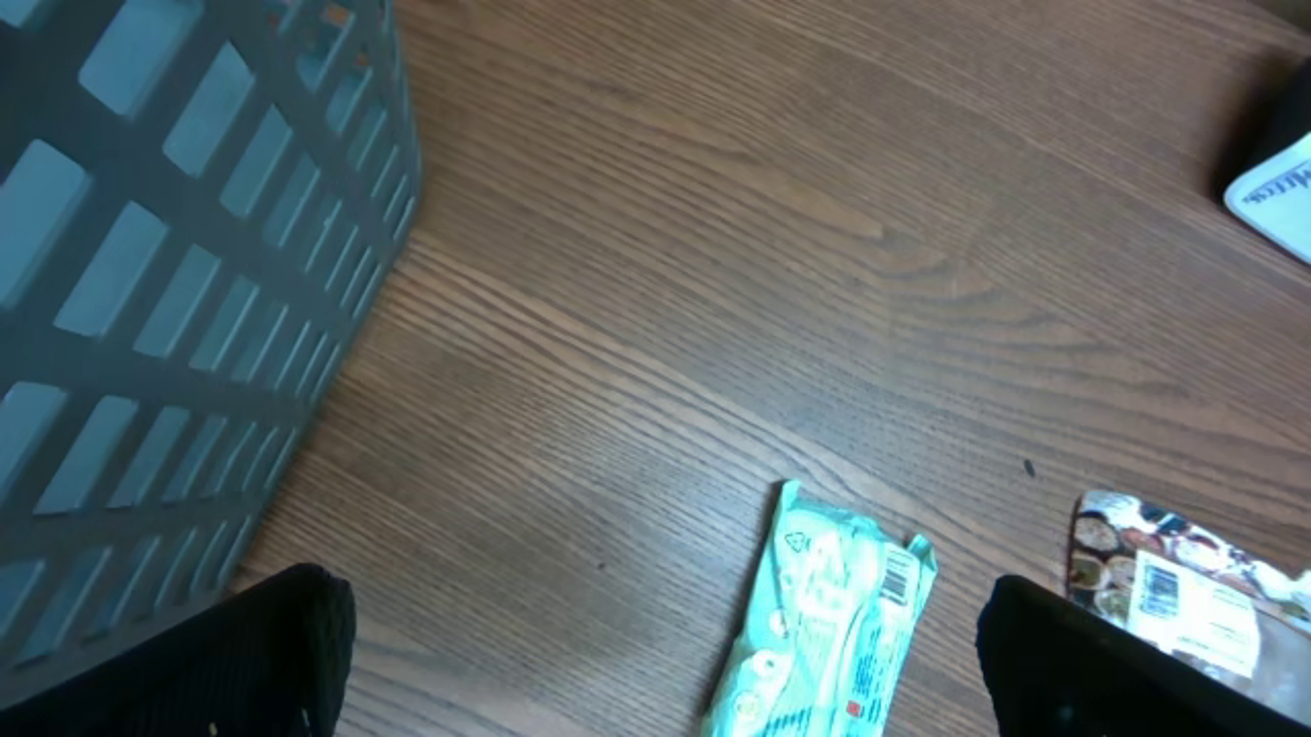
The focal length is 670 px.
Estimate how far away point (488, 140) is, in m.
0.338
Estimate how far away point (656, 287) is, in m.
0.333
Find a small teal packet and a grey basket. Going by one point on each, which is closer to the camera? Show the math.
Small teal packet: at (840, 592), depth ≈ 29.2 cm
Grey basket: at (212, 144), depth ≈ 13.8 cm
Compare the depths: 13.8 < 29.2
Closer: grey basket
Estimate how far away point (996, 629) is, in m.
0.092
